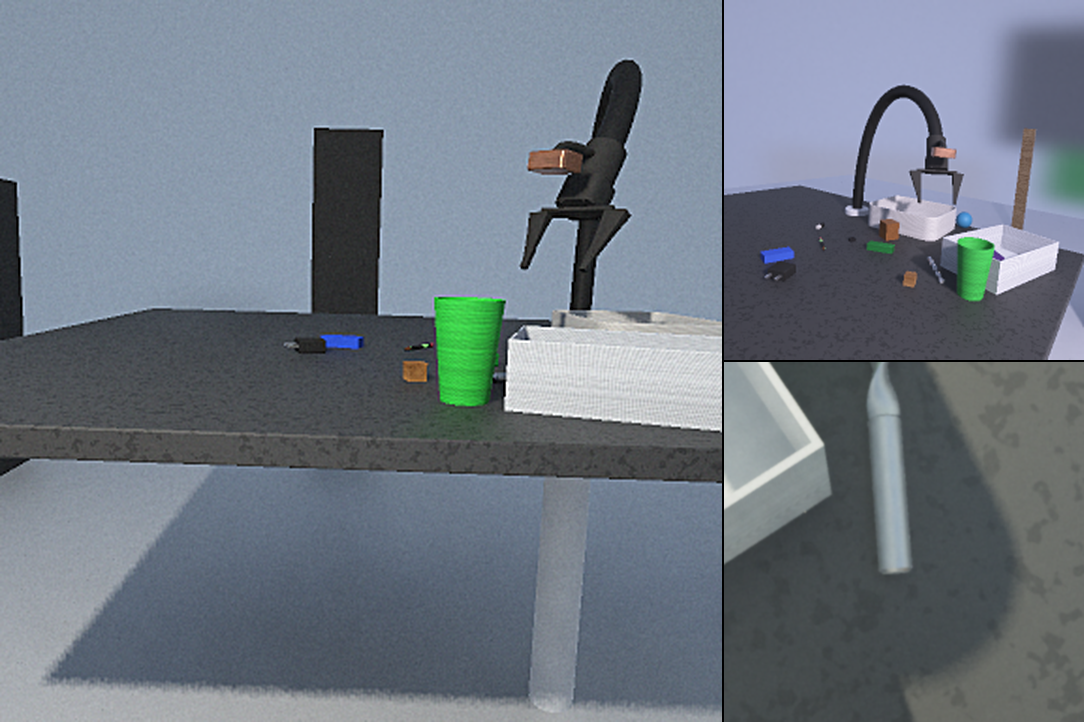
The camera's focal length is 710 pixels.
Question: How far back from the lens is the spot at 884,579 in inches?
Answer: 10 inches.

Question: How far into the scene is the spot at 950,652, counting from the camera in inches?
Answer: 10 inches.

Question: how far away is the spot at 725,455 from the camera in this shot
Answer in inches.
Answer: 10 inches.

Question: distance the spot at 884,579 and the spot at 725,455
Answer in inches.
Answer: 3 inches.

